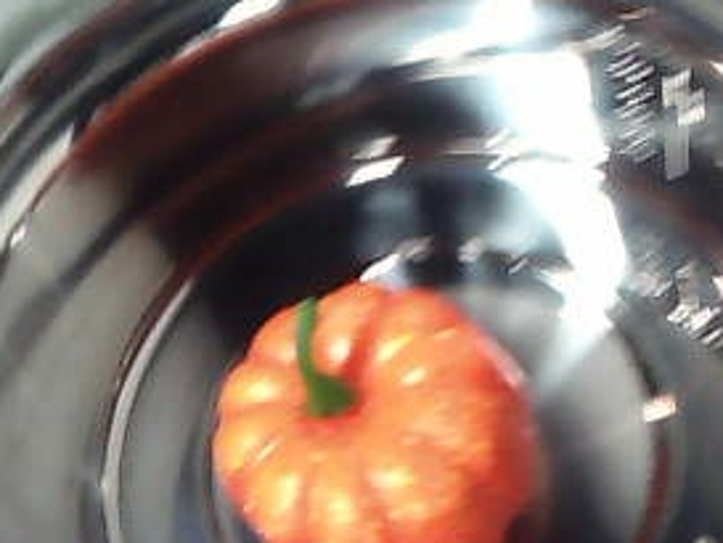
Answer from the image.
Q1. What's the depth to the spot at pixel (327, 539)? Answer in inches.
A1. approximately 10.6 inches

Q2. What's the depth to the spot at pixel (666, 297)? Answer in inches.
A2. approximately 13.6 inches

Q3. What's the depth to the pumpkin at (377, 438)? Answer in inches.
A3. approximately 10.7 inches

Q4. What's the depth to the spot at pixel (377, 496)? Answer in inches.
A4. approximately 10.5 inches

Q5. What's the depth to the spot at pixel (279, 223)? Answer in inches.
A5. approximately 14.3 inches

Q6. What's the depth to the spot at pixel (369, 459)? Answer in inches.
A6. approximately 10.6 inches

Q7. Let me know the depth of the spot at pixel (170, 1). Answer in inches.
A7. approximately 12.2 inches

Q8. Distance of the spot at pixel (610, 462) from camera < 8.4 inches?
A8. nope

